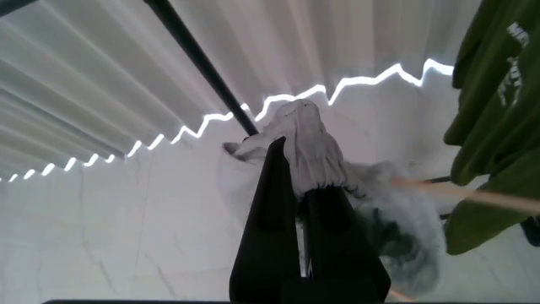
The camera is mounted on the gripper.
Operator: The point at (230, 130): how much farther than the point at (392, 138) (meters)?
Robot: 0.31
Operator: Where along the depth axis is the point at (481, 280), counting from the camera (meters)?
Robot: 0.94
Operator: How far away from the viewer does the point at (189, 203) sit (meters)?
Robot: 1.45
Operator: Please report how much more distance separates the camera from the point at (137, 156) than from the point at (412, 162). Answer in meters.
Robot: 0.53
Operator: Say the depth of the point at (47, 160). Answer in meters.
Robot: 1.74
